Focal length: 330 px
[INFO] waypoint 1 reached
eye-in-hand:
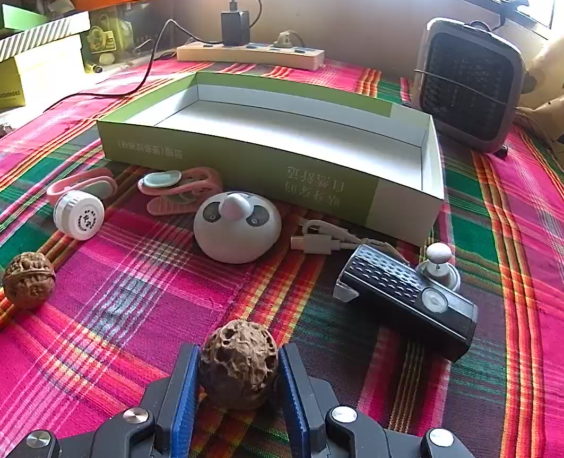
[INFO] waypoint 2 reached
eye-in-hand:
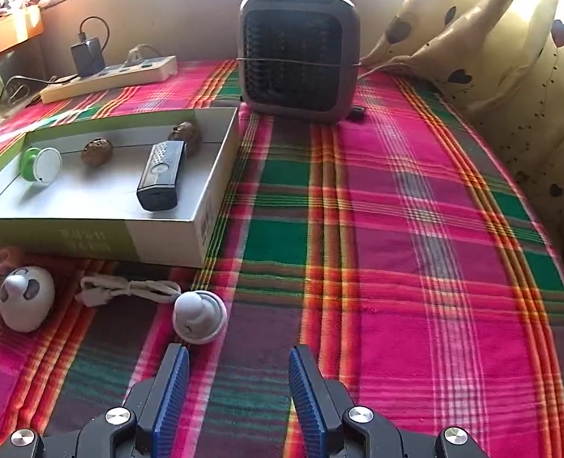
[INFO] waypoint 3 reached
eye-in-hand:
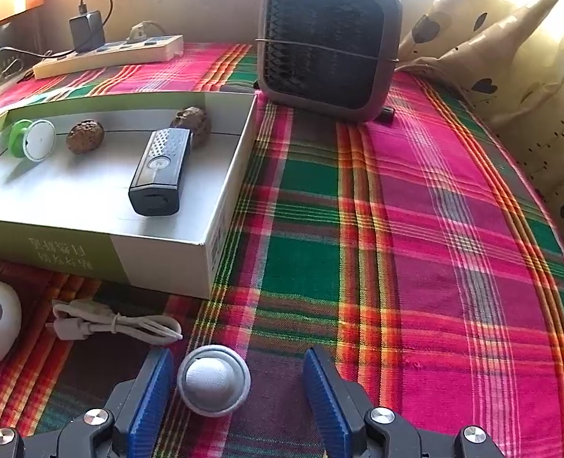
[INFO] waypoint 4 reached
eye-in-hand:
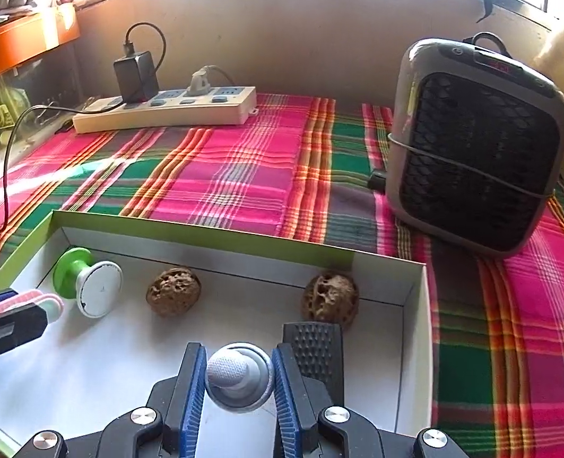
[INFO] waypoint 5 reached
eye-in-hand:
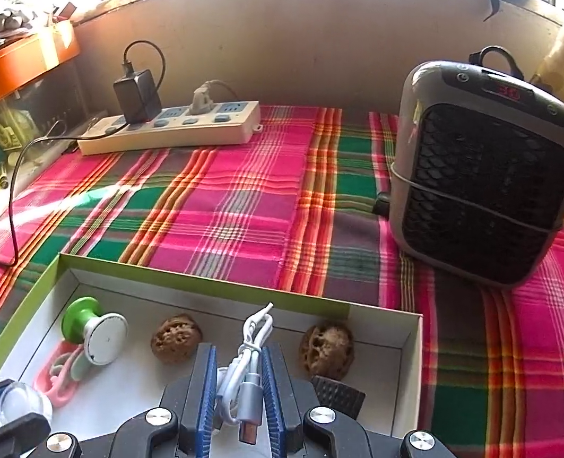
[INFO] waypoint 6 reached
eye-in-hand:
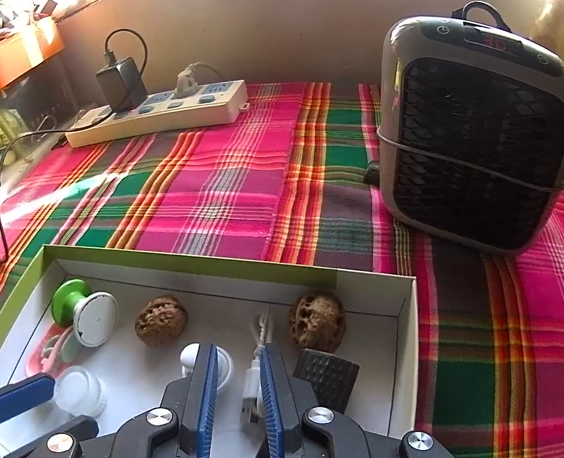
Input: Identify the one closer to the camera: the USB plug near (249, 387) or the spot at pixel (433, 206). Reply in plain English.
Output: the USB plug near (249, 387)
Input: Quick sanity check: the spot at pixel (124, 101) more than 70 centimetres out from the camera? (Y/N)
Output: N.
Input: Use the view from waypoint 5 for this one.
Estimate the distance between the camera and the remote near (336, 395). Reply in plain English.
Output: The remote near (336, 395) sits about 13.2 centimetres away.
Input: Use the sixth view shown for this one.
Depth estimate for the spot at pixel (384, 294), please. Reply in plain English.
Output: That's 15.1 centimetres.
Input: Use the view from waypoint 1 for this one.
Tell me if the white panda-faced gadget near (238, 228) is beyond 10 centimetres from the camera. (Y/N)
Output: Y.
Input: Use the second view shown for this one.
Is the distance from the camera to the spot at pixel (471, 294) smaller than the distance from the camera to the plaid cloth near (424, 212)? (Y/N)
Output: Y.
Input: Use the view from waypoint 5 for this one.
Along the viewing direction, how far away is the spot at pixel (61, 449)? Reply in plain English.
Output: I'd say 5.0 centimetres.
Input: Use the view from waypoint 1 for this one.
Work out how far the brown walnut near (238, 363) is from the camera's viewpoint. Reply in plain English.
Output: The depth is 9.7 centimetres.
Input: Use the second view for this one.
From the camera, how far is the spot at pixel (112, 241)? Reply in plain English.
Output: Its depth is about 16.7 centimetres.
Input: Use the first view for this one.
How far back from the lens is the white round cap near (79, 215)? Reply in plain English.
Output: About 15.6 centimetres from the camera.
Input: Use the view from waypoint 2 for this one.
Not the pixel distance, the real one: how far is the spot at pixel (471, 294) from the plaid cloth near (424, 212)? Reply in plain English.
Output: Roughly 7.4 centimetres.
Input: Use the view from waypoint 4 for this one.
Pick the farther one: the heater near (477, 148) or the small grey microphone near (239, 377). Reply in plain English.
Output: The heater, by depth.
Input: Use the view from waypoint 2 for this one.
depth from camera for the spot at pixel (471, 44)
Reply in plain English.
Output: Approximately 38.3 centimetres.
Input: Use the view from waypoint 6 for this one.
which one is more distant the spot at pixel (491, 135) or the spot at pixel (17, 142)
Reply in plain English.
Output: The spot at pixel (17, 142), I'd say.
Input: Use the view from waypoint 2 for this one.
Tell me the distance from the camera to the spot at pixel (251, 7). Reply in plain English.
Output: The spot at pixel (251, 7) sits about 25.9 centimetres away.
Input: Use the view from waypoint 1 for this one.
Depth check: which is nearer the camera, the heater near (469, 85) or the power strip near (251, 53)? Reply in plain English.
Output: The heater, it seems.
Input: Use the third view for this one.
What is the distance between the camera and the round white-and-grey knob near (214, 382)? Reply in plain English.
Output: The depth is 9.4 centimetres.
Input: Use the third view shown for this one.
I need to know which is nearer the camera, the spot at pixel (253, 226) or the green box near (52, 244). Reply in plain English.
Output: the green box near (52, 244)
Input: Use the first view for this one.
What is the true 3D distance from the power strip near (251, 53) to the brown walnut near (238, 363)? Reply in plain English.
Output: roughly 52.1 centimetres
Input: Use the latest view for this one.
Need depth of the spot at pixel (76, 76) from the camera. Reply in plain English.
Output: Looks like 49.6 centimetres.
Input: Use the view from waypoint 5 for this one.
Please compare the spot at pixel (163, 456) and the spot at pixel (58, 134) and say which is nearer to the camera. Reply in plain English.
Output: Looks like the spot at pixel (163, 456).
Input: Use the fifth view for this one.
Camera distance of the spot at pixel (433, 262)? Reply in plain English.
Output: The depth is 20.6 centimetres.
